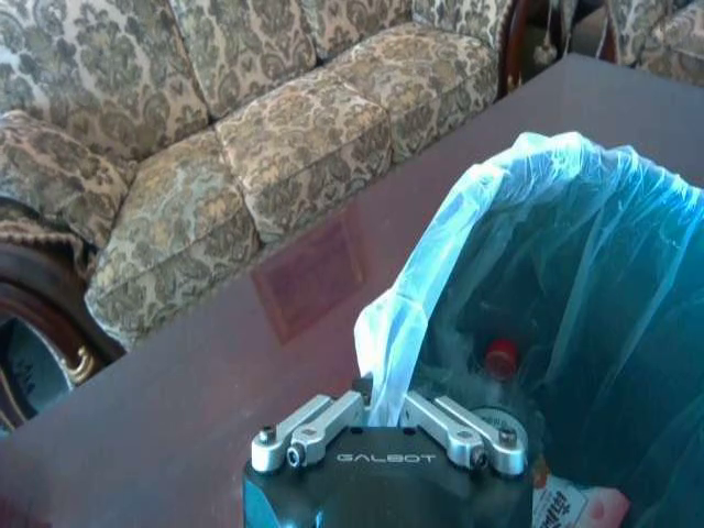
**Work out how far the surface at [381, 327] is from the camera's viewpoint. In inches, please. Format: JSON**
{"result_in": 7.6}

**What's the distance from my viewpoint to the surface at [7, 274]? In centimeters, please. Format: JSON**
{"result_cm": 96.5}

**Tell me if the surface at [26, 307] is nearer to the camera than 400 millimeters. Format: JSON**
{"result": false}

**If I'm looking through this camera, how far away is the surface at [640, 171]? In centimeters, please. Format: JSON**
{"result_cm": 22.8}

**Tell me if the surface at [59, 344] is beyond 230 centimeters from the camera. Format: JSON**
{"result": false}

